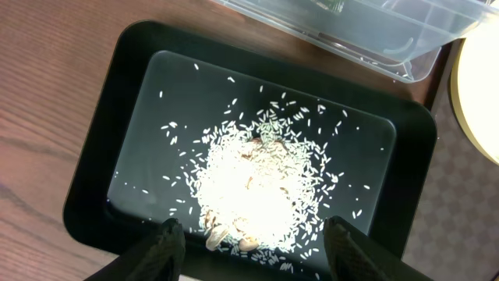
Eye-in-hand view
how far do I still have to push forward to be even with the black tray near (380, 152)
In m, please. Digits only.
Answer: 0.141
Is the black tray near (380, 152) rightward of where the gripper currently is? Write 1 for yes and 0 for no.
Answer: 1
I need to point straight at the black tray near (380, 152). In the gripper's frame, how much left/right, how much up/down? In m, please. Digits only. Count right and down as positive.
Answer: (0.123, 0.044)
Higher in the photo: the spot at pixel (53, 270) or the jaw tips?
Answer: the jaw tips
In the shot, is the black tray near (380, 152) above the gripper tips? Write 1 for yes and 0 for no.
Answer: 1
